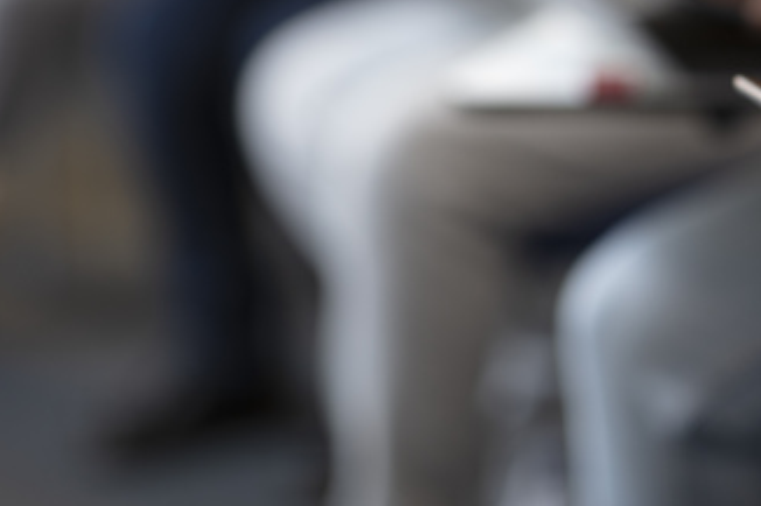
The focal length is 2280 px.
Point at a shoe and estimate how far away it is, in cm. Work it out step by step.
Location: (187, 420)
Edge pixels: (103, 441), (278, 399)
Size in the image = √((278 − 103)² + (441 − 399)²) = 180 px
True size ≈ 21.5 cm
Distance from the camera = focal length × true size ÷ size in the image = 2280 × 21.5 ÷ 180 = 272.3 cm
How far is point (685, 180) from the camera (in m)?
1.886
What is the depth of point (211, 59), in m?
2.777
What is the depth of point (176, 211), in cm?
275.0
